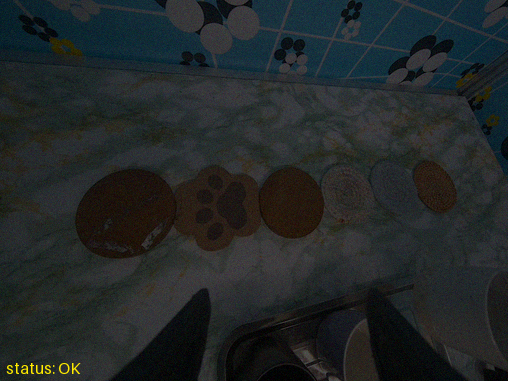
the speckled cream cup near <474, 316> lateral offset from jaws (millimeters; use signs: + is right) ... 188
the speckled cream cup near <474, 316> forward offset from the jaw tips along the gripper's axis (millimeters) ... 68
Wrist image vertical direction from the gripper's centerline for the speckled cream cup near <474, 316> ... down
